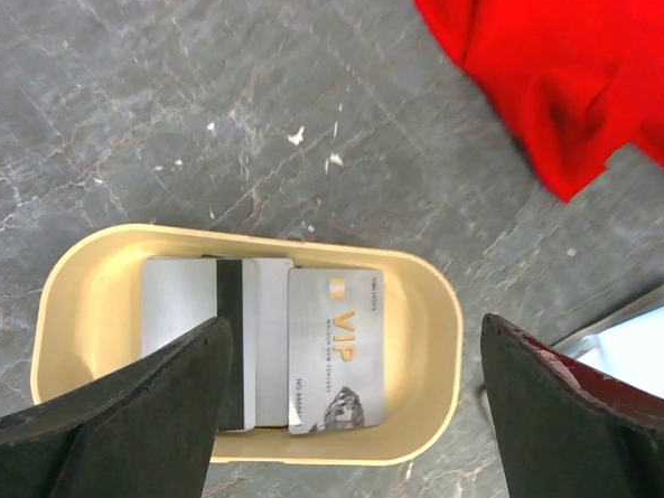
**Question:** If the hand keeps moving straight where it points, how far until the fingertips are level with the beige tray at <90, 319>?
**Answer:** 5.0 centimeters

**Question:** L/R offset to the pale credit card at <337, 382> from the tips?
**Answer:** 1.0 centimeters to the left

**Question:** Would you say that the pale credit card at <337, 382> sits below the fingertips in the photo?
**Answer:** yes

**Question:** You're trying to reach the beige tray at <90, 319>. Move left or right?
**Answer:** left

